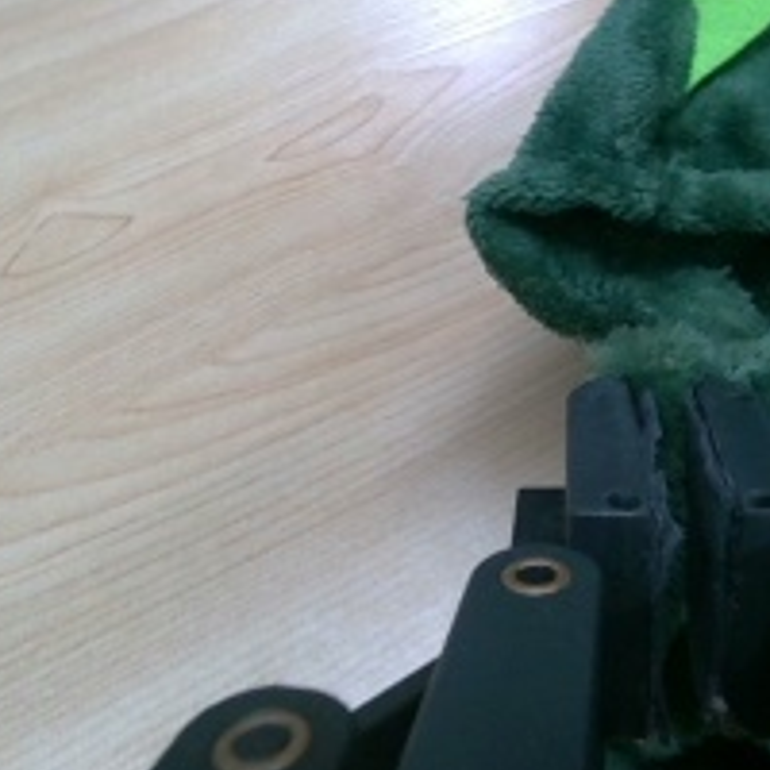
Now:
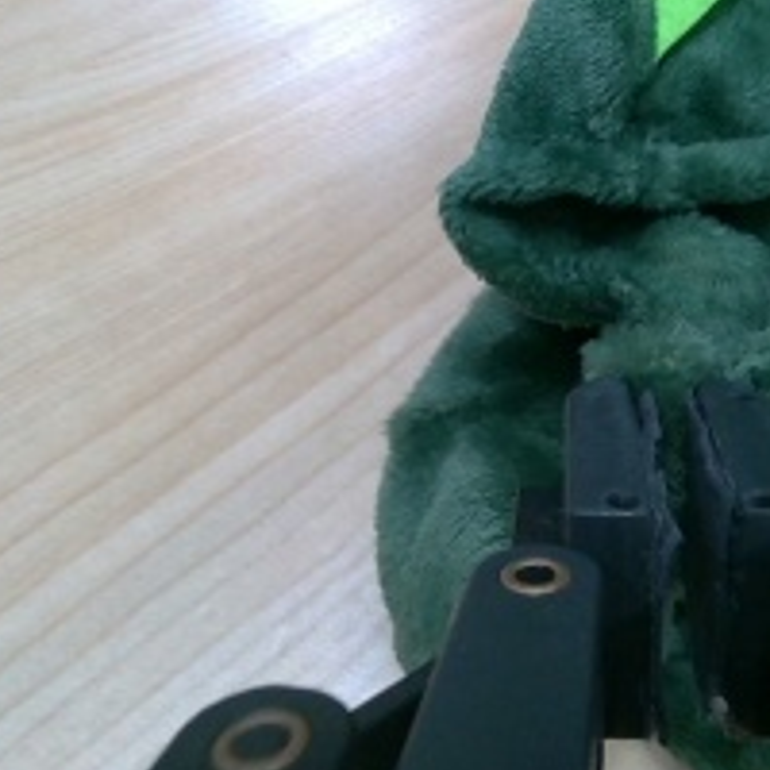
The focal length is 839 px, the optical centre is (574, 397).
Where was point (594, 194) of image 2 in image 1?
moved
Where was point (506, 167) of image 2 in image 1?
moved
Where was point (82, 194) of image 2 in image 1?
[349, 463]
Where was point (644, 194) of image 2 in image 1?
moved
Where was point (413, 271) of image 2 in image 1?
hidden
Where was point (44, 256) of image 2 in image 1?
[306, 547]
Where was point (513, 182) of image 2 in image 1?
moved
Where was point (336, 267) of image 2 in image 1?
hidden
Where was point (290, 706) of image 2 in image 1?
on the gripper
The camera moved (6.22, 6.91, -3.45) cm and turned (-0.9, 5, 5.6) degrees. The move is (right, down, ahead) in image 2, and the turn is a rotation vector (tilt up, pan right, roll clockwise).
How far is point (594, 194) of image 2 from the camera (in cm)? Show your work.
Same point in image 1: it moved, so can't triangulate
Estimated depth ≈ 12.1 cm
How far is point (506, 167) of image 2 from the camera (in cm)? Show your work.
Same point in image 1: it moved, so can't triangulate
Estimated depth ≈ 12.0 cm
